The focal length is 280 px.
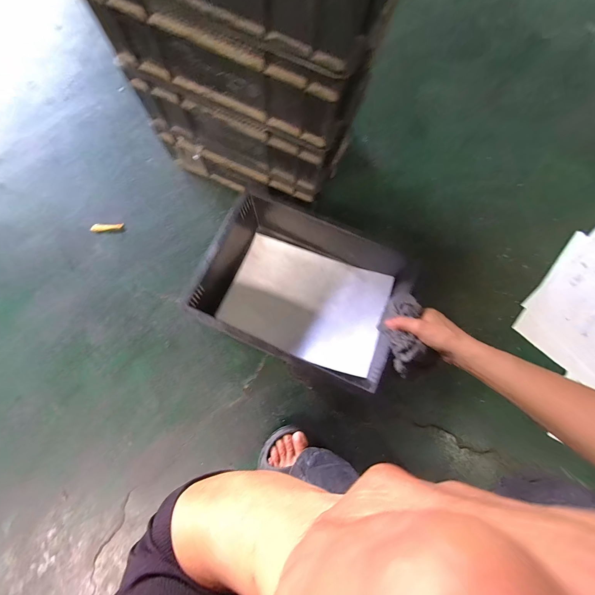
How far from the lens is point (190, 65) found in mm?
354

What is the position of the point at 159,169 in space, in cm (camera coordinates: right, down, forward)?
(-31.0, -28.7, 60.9)

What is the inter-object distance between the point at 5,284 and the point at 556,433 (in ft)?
2.976

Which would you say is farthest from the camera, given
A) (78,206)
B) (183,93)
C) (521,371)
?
(78,206)

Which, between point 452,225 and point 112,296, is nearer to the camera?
point 112,296

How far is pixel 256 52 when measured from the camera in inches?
11.58

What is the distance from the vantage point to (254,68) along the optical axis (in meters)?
0.308

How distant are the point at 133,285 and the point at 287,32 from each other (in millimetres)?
492

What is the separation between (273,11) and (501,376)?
0.449m

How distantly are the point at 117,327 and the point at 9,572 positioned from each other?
425 millimetres

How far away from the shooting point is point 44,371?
0.503 meters

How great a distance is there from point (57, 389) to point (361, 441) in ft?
1.885

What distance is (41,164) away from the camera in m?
0.593

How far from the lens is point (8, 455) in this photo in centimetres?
47.8

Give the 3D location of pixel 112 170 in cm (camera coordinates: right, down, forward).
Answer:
(-40.6, -27.7, 59.1)

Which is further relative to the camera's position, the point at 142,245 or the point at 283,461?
the point at 142,245

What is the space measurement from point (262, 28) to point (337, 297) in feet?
1.310

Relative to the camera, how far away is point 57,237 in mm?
560

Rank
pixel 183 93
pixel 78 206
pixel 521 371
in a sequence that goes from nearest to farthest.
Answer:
pixel 521 371 → pixel 183 93 → pixel 78 206

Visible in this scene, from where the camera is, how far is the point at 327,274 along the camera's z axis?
56.2 cm

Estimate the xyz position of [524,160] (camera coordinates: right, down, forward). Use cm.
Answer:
(56.8, -34.4, 70.3)

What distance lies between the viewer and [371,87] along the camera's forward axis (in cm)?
64.8

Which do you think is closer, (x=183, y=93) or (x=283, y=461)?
(x=183, y=93)
